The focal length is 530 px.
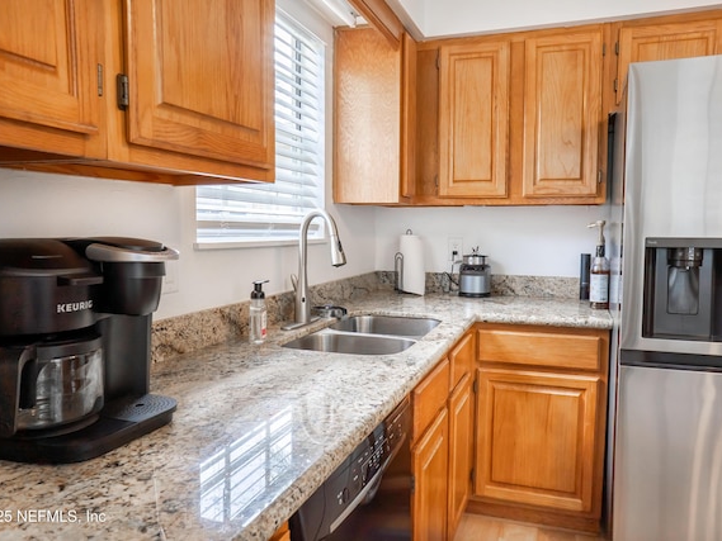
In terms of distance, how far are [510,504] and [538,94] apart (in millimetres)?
1849

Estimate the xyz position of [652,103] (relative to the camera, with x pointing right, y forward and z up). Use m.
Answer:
(1.01, 1.82, 0.58)

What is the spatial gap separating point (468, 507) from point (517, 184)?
151 cm

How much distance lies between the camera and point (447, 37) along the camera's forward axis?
101 inches

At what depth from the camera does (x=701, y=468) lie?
6.09ft

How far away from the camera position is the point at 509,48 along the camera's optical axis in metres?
2.46

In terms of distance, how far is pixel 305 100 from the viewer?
90.4 inches

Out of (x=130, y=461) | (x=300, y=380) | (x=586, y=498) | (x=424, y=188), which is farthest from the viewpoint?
(x=424, y=188)

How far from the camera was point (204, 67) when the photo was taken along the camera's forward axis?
1.07m

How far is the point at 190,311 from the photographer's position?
5.11ft

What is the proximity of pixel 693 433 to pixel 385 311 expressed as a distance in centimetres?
123

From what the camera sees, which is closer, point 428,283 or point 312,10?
point 312,10

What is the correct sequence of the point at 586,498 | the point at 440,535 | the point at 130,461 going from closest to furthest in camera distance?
1. the point at 130,461
2. the point at 440,535
3. the point at 586,498

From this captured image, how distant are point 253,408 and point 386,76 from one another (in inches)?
71.9

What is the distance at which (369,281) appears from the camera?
2920 mm

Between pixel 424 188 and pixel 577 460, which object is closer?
pixel 577 460

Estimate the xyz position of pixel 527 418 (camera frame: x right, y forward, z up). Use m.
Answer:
(0.71, 2.25, -0.63)

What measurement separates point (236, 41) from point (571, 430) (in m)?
1.93

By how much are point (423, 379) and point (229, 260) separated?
2.42ft

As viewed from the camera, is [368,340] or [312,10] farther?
[312,10]

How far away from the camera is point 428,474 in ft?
5.21

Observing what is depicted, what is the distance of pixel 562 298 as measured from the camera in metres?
2.73

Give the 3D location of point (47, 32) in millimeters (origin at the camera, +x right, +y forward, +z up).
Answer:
(-437, 751, 333)
